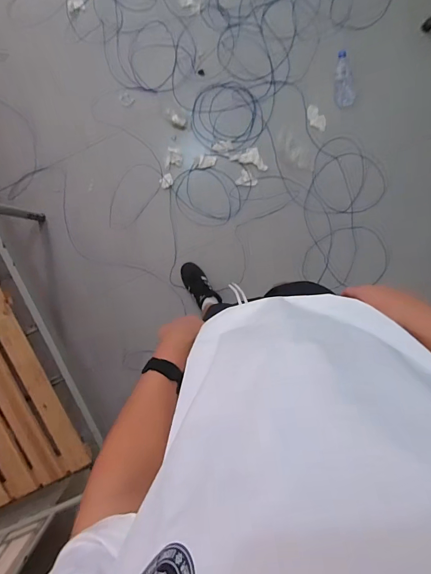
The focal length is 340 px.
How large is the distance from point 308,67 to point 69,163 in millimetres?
1125

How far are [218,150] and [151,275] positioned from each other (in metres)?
0.633

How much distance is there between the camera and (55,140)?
1.407 meters

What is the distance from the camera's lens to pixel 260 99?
1.505 m

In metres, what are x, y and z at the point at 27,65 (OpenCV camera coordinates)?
(-0.800, -0.943, 1.411)

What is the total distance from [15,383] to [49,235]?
26.90 inches

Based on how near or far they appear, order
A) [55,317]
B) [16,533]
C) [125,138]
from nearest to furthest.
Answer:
1. [16,533]
2. [125,138]
3. [55,317]

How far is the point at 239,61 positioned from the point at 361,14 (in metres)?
0.603

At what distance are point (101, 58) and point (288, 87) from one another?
82.4 cm

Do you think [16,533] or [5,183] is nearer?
[16,533]

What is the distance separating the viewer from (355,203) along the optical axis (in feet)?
5.125

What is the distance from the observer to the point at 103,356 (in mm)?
1513

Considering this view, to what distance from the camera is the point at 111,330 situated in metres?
1.520

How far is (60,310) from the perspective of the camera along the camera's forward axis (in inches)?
61.75

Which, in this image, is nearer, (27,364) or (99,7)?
(27,364)

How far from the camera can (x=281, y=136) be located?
151.3 centimetres

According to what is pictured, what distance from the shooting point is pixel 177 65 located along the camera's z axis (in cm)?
148.9

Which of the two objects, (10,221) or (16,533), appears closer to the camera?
(16,533)

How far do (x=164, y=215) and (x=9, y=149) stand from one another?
70.0 cm

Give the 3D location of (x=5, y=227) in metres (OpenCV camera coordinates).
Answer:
(-0.892, -0.253, 1.429)

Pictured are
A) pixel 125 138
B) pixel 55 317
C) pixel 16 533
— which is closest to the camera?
pixel 16 533

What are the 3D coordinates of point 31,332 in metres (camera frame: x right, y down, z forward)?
(-0.611, 0.149, 1.129)

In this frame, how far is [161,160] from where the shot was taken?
1.483 meters
